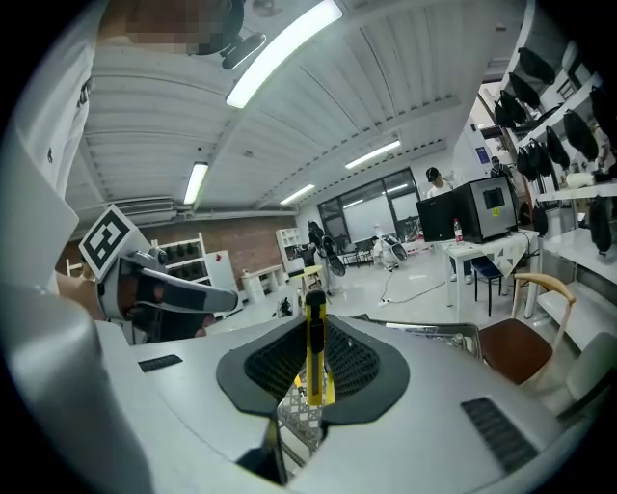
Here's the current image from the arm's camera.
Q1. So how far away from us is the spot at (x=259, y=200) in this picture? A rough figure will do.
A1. 4.3 meters

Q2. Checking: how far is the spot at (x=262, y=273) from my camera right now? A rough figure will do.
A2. 3.9 meters

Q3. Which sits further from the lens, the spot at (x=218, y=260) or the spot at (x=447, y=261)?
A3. the spot at (x=218, y=260)

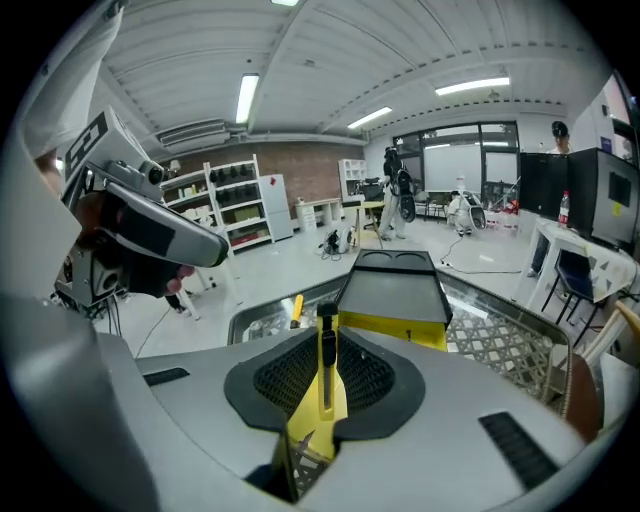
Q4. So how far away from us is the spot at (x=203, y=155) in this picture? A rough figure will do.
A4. 2.5 meters

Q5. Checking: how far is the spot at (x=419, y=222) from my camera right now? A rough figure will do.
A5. 3.4 meters

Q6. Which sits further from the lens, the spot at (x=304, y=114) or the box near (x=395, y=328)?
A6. the spot at (x=304, y=114)

